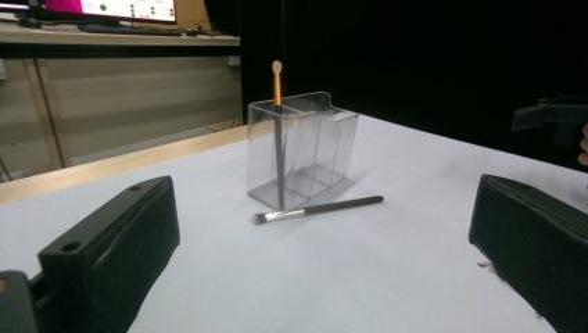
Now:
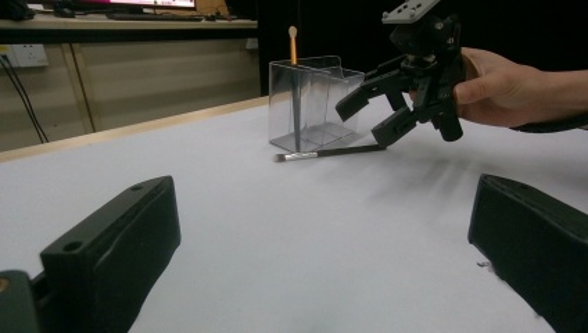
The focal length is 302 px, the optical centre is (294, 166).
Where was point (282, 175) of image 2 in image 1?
[263, 241]
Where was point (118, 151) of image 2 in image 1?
[56, 210]
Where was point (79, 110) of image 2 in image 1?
[42, 127]
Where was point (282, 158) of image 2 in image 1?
[262, 219]
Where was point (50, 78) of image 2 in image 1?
[10, 92]
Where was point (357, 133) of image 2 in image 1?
[348, 179]
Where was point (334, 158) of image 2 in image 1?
[324, 216]
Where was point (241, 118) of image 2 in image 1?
[217, 158]
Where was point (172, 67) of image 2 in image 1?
[149, 83]
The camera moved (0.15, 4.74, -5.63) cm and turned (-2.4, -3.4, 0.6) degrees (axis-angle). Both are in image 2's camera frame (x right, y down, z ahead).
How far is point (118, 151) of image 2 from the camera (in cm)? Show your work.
In image 1: (56, 210)
Lens distortion: small
With the camera's turn undone = (56, 210) rotated by (2.4, 3.4, -0.6) degrees = (85, 198)
Disparity in y = 198 - 151 = 47 px
Pixels from centre = 198 - 166 = 32 px
Depth = (focal length * move down - pixels from centre * move ahead) / disparity = (302 * 4.74 - 32 * (-5.63)) / 47 = (1431.48 - (-180.16)) / 47 = 1611.64 / 47 = 34.3 cm
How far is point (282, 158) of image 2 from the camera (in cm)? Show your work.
In image 1: (262, 219)
Lens distortion: small
With the camera's turn undone = (262, 219) rotated by (2.4, 3.4, -0.6) degrees = (281, 206)
Disparity in y = 206 - 158 = 48 px
Pixels from centre = 206 - 166 = 40 px
Depth = (focal length * move down - pixels from centre * move ahead) / disparity = (302 * 4.74 - 40 * (-5.63)) / 48 = (1431.48 - (-225.2)) / 48 = 1656.68 / 48 = 34.5 cm
